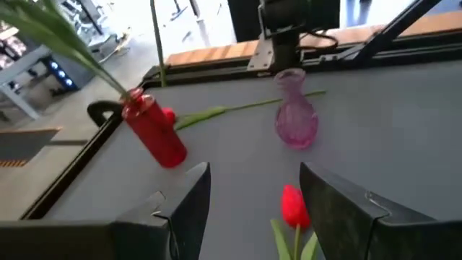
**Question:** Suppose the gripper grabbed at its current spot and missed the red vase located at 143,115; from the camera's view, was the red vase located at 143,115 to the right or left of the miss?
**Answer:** Left.

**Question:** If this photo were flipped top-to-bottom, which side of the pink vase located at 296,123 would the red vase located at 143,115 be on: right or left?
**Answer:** Left.

